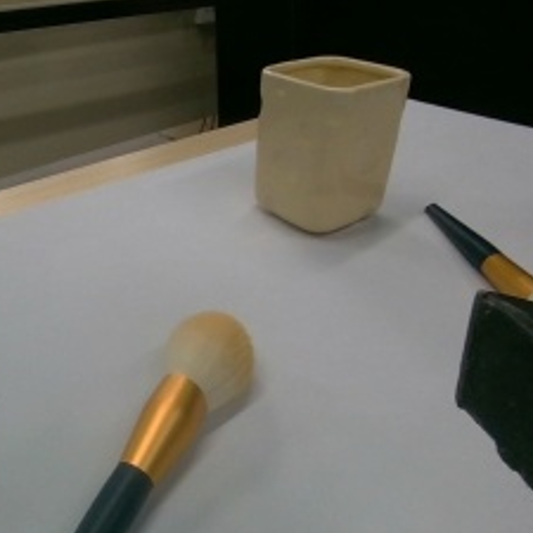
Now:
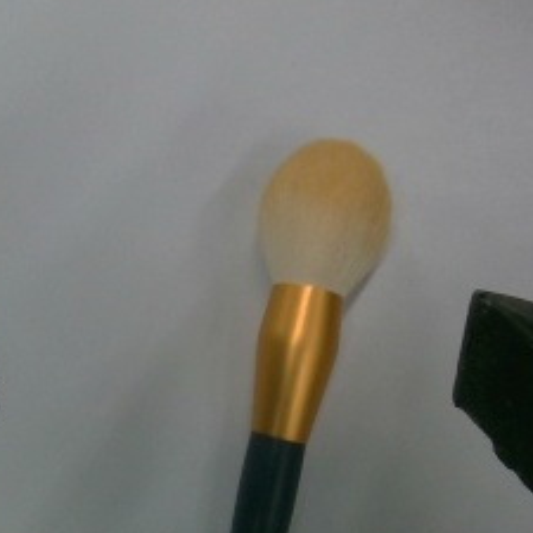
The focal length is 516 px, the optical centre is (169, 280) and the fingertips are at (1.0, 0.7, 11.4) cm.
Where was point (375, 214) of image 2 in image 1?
[236, 352]
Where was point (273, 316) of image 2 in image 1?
[159, 390]
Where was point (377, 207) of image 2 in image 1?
[239, 349]
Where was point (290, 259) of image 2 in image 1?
[177, 360]
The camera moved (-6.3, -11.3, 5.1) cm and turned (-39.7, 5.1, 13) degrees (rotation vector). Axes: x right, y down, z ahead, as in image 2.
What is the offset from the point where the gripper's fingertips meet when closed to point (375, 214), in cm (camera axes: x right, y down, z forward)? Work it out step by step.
In image 1: (236, 352)
Lens distortion: small
Corrected for the turn = (236, 352) rotated by (39.7, -5.1, -13) degrees = (166, -51)
Parallax in y = -51 − 214 = -265 px
Pixels from centre = -51 − 280 = -331 px
Depth = (focal length × move down − pixels from centre × move ahead) ÷ parallax = (516 × (-11.3) − (-331) × 5.1) ÷ (-265) = (-5830.8 − (-1688.1)) ÷ (-265) = -4142.7 ÷ (-265) = 15.6 cm
Right of the camera = (x − centre x) × depth ÷ focal length = (375 − 169) × 15.6 ÷ 516 = 6.2 cm
Down from the camera = (y − centre y) × depth ÷ focal length = (214 − 280) × 15.6 ÷ 516 = -2.0 cm
Offset = (right, down, depth) − fingertips = (6.2, -2.0, 15.6) − (1.0, 0.7, 11.4) = (5.2, -2.7, 4.2) cm
Would closing now pinch that exact spot? no
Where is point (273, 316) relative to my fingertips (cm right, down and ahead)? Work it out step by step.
In image 1: (159, 390)
Lens distortion: small
Corrected for the turn = (159, 390) rotated by (39.7, -5.1, -13) degrees = (91, 18)
Parallax in y = 18 − 316 = -298 px
Pixels from centre = 18 − 280 = -262 px
Depth = (focal length × move down − pixels from centre × move ahead) ÷ parallax = (516 × (-11.3) − (-262) × 5.1) ÷ (-298) = (-5830.8 − (-1336.2)) ÷ (-298) = -4494.6 ÷ (-298) = 15.1 cm
Right of the camera = (x − centre x) × depth ÷ focal length = (273 − 169) × 15.1 ÷ 516 = 3.0 cm
Down from the camera = (y − centre y) × depth ÷ focal length = (316 − 280) × 15.1 ÷ 516 = 1.1 cm
Offset = (right, down, depth) − fingertips = (3.0, 1.1, 15.1) − (1.0, 0.7, 11.4) = (2.0, 0.4, 3.7) cm
Would closing now pinch that exact spot? no
